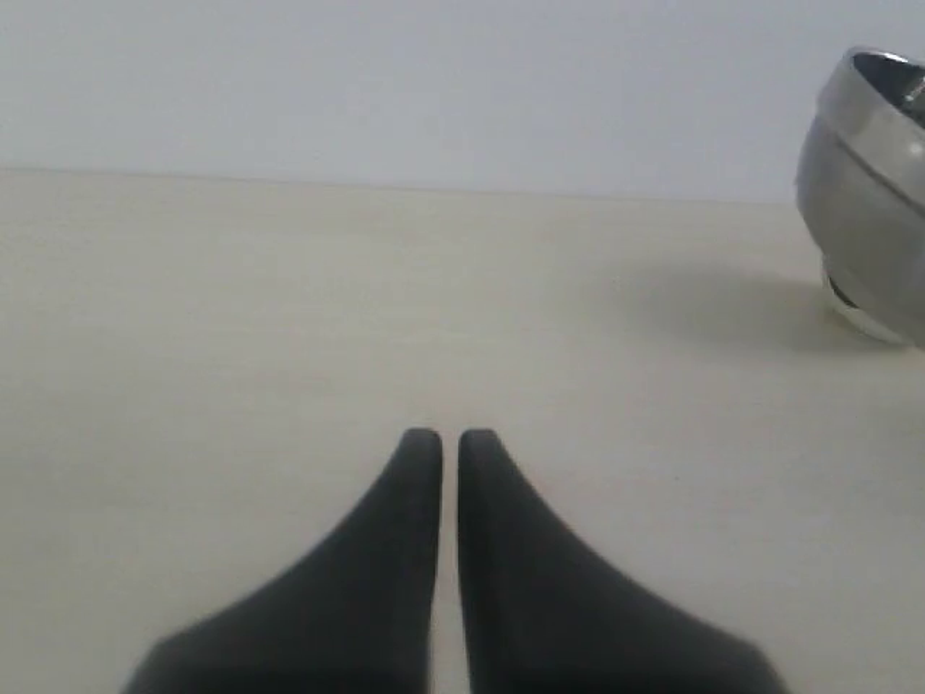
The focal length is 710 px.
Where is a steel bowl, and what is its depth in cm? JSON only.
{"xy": [872, 203], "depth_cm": 35.3}
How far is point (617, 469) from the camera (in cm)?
37.7
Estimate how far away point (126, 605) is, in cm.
30.7
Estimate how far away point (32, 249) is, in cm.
55.3
